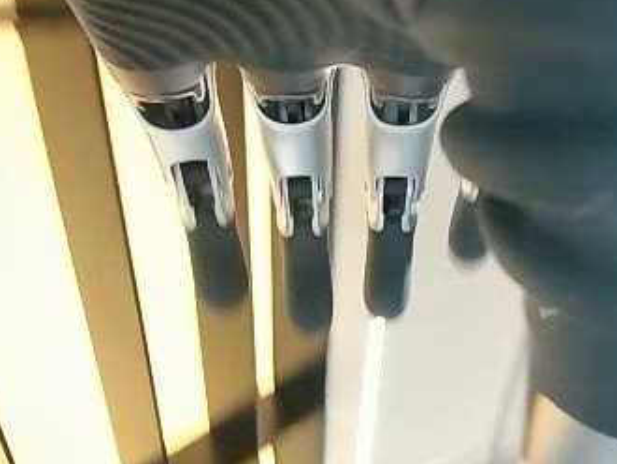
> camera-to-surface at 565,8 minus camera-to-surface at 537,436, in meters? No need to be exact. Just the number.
-0.04
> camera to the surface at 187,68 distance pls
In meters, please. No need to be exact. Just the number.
0.08
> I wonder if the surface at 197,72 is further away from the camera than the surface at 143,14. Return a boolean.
true
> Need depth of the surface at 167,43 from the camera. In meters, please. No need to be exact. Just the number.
0.07
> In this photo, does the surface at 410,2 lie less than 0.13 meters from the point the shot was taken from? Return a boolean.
true
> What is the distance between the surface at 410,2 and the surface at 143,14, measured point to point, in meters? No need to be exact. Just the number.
0.03
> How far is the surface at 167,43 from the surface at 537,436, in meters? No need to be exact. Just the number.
0.08
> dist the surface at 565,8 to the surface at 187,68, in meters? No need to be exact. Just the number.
0.05
